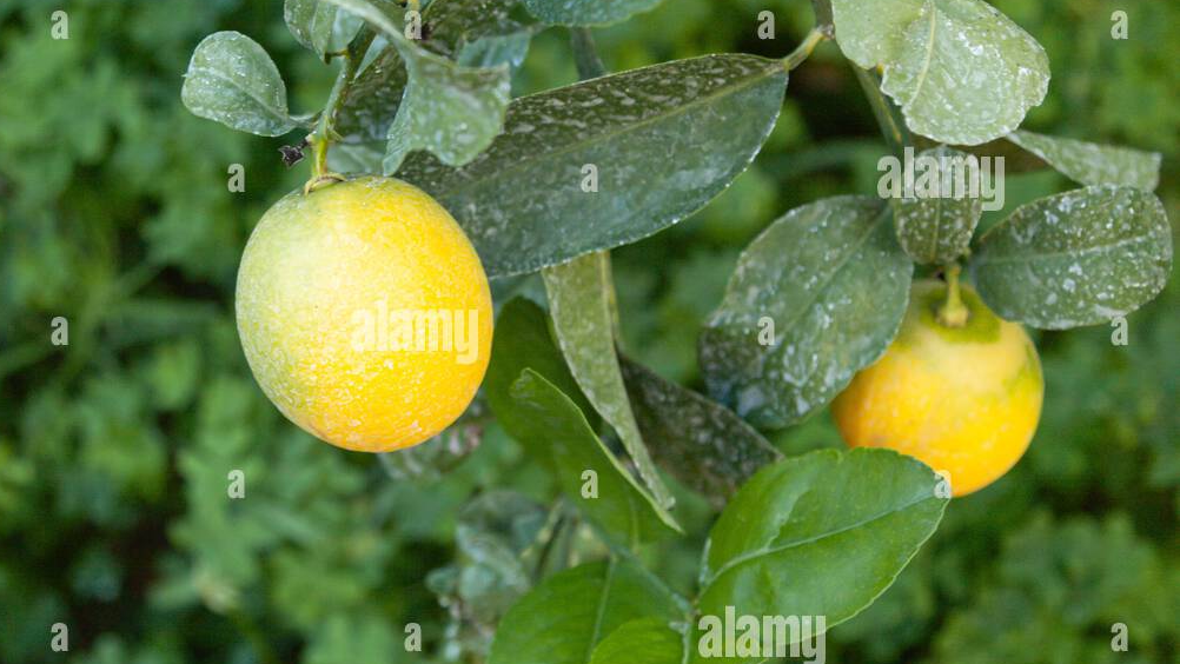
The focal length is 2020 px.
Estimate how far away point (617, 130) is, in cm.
53.1
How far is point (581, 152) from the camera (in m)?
0.530
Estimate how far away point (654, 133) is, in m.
0.532
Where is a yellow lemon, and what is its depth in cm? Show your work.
Pixel: (364, 313)
Edge pixels: (309, 191), (423, 439)
Size in the image = sqrt((423 - 309)**2 + (439 - 191)**2) = 273 px
Real size ~ 6.4 cm
Depth = focal length * real size / size in the image = 2020 * 6.4 / 273 = 47.4 cm
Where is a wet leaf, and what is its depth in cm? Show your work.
Pixel: (607, 159)
Edge pixels: (456, 217), (783, 88)
Size in the image = sqrt((783 - 456)**2 + (217 - 88)**2) = 352 px
Real size ~ 9.2 cm
Depth = focal length * real size / size in the image = 2020 * 9.2 / 352 = 52.8 cm
